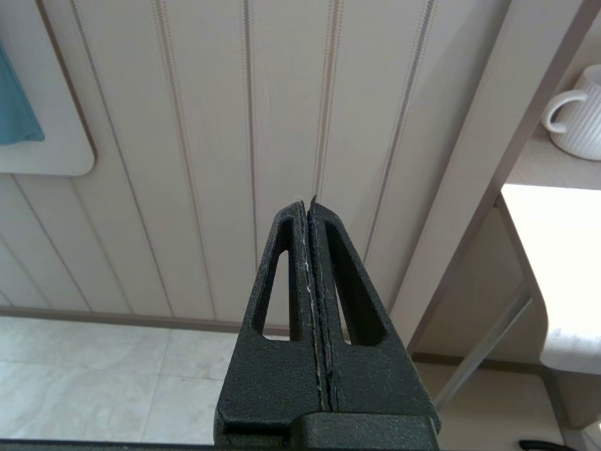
**Question:** Measure the straight-line distance from the spot at (221, 29) to the spot at (81, 39). Use cm.
**Answer:** 21.1 cm

**Question:** From this vantage point, how far off is the spot at (221, 29), in cm?
**Answer:** 57.2 cm

**Question:** distance camera the spot at (404, 57)
Use cm.
**Answer:** 60.0 cm

